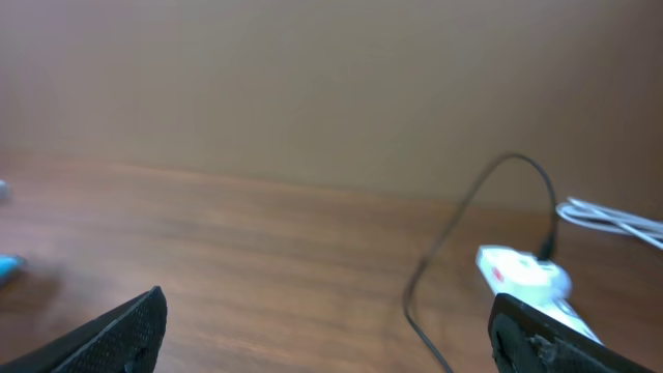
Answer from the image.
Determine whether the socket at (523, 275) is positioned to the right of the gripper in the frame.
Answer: yep
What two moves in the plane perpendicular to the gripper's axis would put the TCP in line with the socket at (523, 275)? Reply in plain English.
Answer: In the gripper's frame, pointing the fingers straight at the socket at (523, 275) calls for a shift of 19.6 cm to the right and 15.2 cm down.
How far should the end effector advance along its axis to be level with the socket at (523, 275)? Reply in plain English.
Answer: The along-axis distance from the fingertips to the socket at (523, 275) works out to 19.9 cm.
